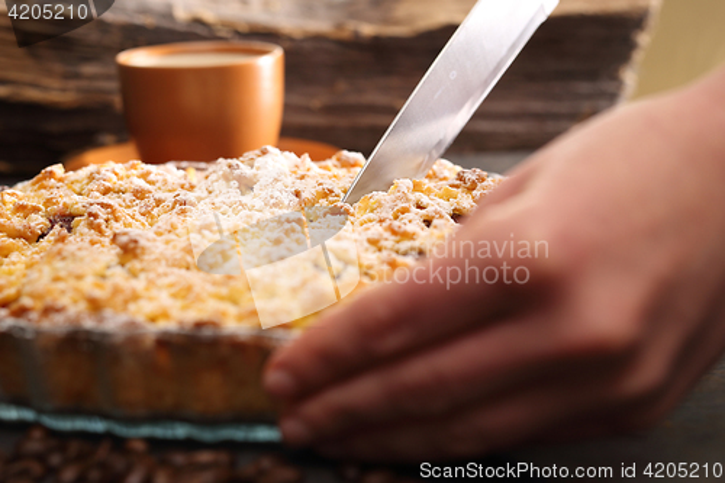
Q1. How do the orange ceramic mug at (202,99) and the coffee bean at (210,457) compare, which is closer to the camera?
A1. The coffee bean

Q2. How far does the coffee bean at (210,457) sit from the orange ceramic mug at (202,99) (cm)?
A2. 28.4 centimetres

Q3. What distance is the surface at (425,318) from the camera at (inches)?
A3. 8.8 inches

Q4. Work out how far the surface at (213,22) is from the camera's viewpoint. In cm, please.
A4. 62.0 centimetres

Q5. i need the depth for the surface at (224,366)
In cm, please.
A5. 24.5 centimetres

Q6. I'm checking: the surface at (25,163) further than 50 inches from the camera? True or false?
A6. False

